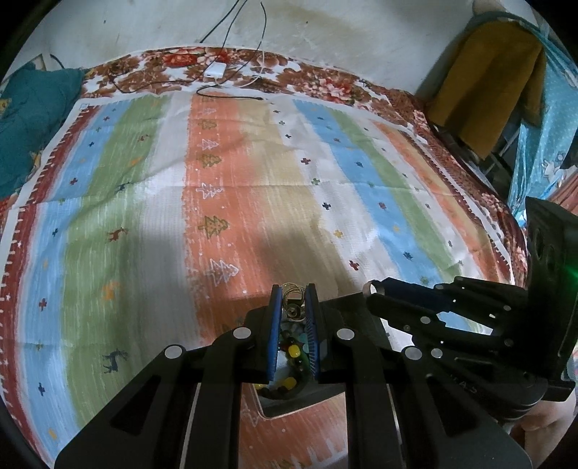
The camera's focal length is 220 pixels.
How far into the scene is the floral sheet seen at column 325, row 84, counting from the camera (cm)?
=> 76.6
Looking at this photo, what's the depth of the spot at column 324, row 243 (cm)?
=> 33.3
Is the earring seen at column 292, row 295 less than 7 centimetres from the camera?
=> no
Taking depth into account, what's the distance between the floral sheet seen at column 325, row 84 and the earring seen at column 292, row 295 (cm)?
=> 94.4
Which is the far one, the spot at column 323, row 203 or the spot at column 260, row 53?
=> spot at column 260, row 53
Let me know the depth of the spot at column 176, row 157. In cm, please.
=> 33.9
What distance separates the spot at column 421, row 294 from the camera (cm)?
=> 14.4
